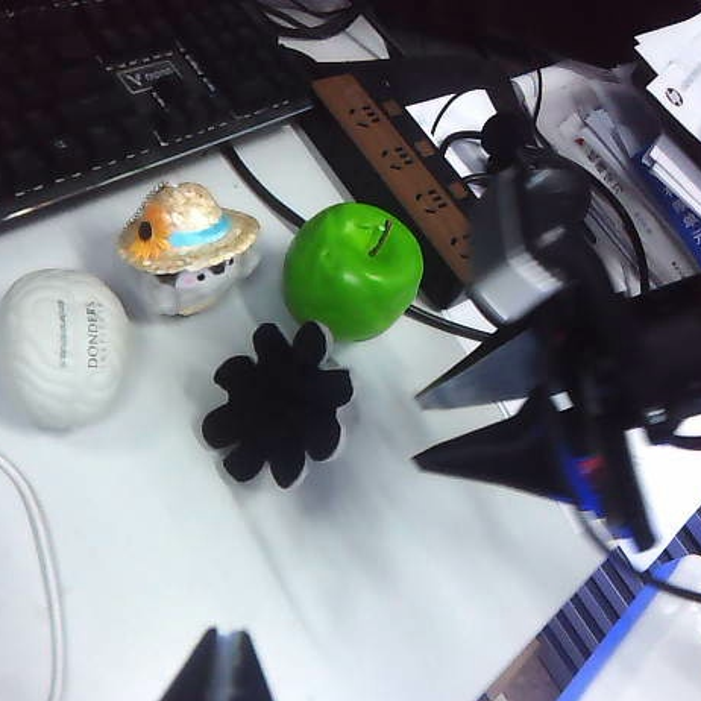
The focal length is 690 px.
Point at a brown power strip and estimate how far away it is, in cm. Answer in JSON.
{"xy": [421, 193], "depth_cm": 49.2}
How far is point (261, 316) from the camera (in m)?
0.416
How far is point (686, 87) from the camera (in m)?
0.597
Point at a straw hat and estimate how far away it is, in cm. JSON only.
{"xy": [181, 231], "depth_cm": 34.4}
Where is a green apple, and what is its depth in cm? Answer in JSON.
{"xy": [352, 264], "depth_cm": 37.6}
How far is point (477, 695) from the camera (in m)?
0.354
